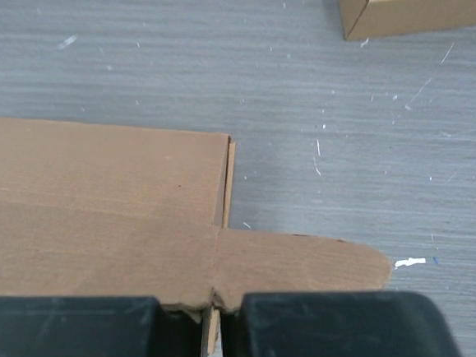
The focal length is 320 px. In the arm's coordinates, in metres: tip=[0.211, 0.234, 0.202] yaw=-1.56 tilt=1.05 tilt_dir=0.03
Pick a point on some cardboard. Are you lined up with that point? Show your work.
Cardboard: at (366, 18)
Spot straight below the gripper: (222, 250)
Gap right in the picture ≈ 0.152 m
Gap up in the picture ≈ 0.233 m
Picture right, in the arm's axes = (cos(yaw), sin(yaw)) = (cos(-1.56), sin(-1.56)) = (0.011, -1.000)
Picture up, in the arm's axes = (-sin(yaw), cos(yaw)) = (1.000, 0.011)
Move = gap right * picture right + gap up * picture up = 0.152 * (0.011, -1.000) + 0.233 * (1.000, 0.011) = (0.235, -0.149) m
Target = tip + move = (0.211, 0.234) + (0.235, -0.149) = (0.446, 0.085) m
Distance to move = sqrt(0.235^2 + (-0.149)^2) = 0.278 m
Lined up (within 0.02 m)? 0.278 >= 0.02, so no
